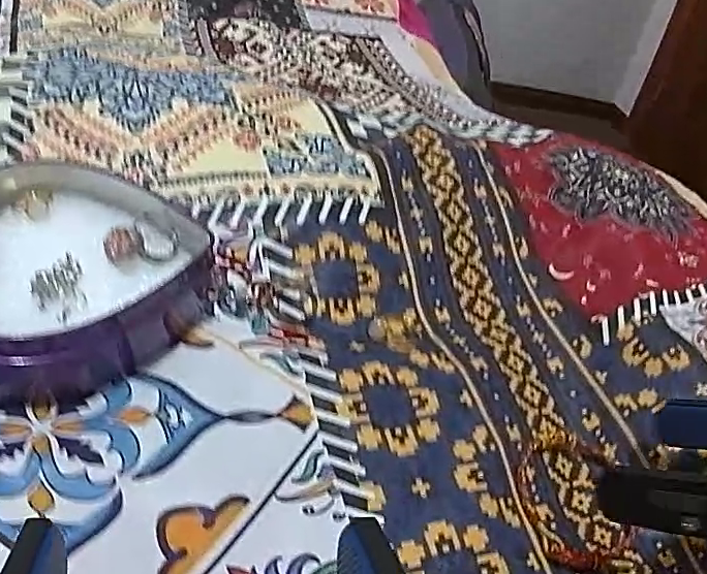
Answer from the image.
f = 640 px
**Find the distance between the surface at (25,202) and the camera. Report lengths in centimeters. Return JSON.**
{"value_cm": 23.4}

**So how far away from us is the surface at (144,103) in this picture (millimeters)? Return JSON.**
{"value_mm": 305}

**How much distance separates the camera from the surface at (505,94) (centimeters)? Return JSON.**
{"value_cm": 203.3}

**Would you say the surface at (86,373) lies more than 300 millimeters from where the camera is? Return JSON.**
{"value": false}

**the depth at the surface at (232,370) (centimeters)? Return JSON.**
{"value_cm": 22.9}

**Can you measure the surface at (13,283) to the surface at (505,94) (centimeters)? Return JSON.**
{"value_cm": 204.5}

